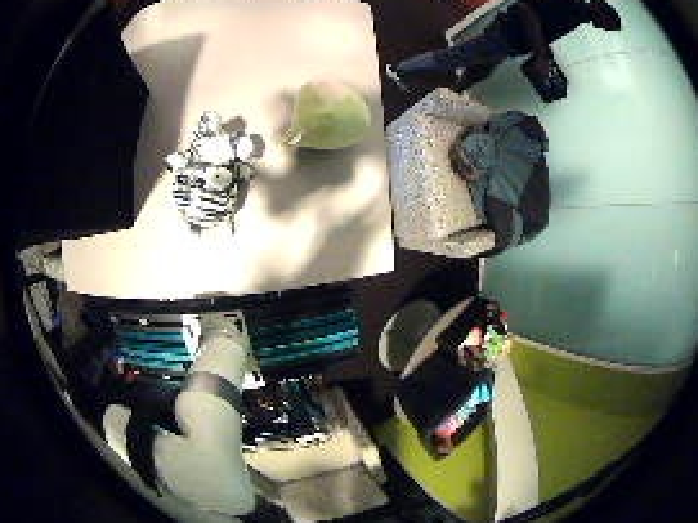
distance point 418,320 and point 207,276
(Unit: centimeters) Roughly 149.8 cm in a straight line.
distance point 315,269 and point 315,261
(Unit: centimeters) Roughly 1.4 cm in a straight line.
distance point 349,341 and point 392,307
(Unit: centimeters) Roughly 101.2 cm in a straight line.
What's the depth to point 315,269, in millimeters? It's about 353 mm away.
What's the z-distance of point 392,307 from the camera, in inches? It's about 55.1 in away.
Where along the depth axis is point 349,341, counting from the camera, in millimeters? Close to 452 mm.
